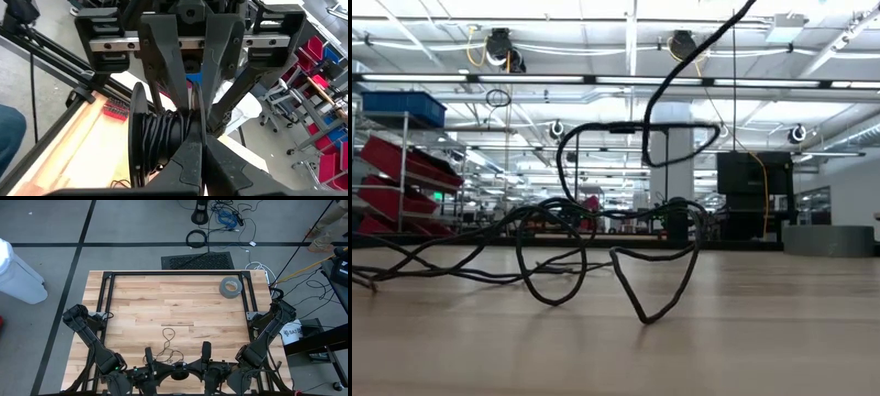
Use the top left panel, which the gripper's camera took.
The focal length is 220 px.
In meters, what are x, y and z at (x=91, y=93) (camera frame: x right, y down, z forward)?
(-0.230, -0.012, 0.611)

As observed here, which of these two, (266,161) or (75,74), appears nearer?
(75,74)

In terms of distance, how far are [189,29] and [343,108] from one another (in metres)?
3.638

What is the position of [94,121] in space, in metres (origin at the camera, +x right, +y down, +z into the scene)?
(-0.200, 0.058, 0.549)

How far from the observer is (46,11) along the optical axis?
211.7 cm

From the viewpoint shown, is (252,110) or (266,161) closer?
(252,110)

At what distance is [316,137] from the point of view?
308.2 centimetres

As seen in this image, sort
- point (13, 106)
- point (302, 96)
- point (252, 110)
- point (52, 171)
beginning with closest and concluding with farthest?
point (52, 171), point (13, 106), point (252, 110), point (302, 96)

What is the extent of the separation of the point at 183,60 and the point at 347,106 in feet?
11.924

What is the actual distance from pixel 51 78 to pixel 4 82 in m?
0.285

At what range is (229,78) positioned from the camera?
0.187m

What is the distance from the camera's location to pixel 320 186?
8.764 feet

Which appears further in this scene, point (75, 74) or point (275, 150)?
point (275, 150)

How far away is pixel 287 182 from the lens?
2606mm

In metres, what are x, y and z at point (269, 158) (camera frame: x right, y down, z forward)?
(1.276, 0.806, 2.801)

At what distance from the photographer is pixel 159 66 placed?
173mm

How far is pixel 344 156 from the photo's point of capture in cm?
259.8

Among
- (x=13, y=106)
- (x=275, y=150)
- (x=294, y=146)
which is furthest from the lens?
(x=294, y=146)

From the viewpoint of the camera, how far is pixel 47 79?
1571 mm

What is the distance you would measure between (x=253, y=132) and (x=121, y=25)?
3.179 metres

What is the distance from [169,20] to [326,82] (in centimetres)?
446.1

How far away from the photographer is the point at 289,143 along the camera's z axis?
3.612 metres

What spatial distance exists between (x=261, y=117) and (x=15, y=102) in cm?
338.5
